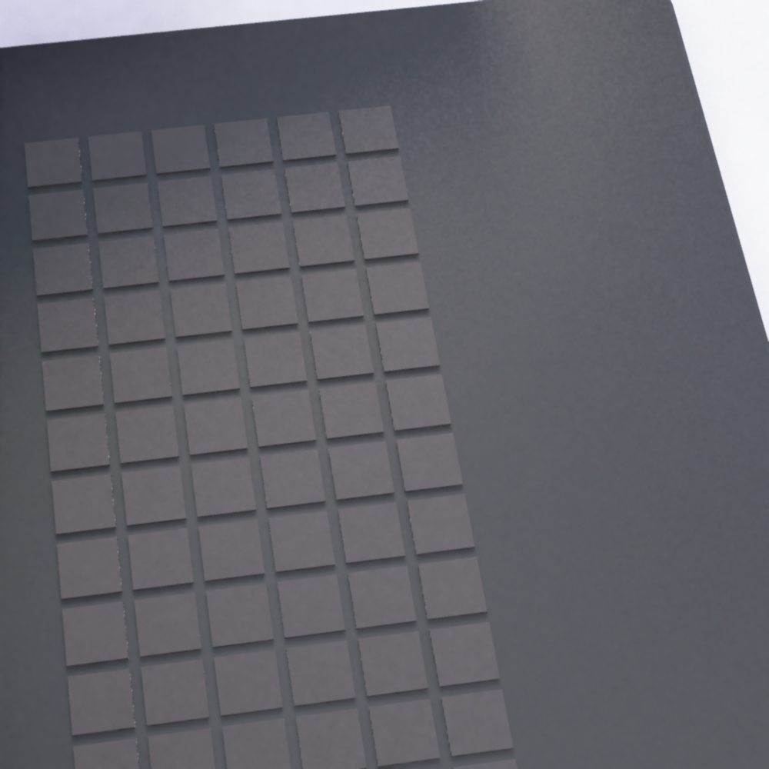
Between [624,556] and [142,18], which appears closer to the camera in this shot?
[624,556]

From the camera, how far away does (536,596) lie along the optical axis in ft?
1.765

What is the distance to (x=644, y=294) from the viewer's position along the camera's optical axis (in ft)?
1.922

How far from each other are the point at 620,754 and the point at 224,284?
0.176 metres

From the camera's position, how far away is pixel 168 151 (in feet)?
1.980

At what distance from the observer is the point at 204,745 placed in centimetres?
51.4

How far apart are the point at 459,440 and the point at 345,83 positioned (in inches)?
5.02

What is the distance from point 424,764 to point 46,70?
9.73 inches

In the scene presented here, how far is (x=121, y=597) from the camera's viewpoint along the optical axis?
0.534 meters

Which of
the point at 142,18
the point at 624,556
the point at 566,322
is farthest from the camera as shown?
the point at 142,18

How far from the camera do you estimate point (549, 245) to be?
1.945 ft

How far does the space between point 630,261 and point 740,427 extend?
6.1cm

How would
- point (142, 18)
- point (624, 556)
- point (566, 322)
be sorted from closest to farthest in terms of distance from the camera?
point (624, 556), point (566, 322), point (142, 18)

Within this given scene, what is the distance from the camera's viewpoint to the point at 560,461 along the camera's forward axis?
1.831ft

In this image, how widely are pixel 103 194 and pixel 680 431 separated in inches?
7.19

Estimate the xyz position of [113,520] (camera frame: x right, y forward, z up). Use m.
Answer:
(-0.073, 0.544, -0.037)

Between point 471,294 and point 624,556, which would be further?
point 471,294

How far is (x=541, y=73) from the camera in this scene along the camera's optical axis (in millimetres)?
624

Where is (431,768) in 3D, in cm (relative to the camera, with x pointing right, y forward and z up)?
(1.2, 51.4, -9.8)

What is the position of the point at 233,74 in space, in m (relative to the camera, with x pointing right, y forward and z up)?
(-0.046, 0.620, 0.095)

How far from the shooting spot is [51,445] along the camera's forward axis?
554mm

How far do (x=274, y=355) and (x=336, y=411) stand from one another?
0.025 m

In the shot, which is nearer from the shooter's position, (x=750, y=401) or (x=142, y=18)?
(x=750, y=401)
